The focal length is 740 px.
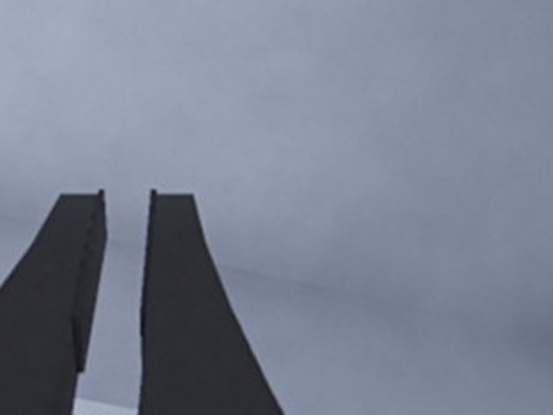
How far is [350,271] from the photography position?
29.3cm

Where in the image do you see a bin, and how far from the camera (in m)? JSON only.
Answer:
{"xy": [322, 73], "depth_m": 0.250}

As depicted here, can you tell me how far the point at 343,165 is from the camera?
26.9 cm

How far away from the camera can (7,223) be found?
0.854 feet

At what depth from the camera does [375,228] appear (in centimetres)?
28.4

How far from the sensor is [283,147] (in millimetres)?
262

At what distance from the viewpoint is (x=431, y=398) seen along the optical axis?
0.260 meters

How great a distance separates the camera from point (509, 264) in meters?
0.299

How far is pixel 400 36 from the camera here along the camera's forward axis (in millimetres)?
246
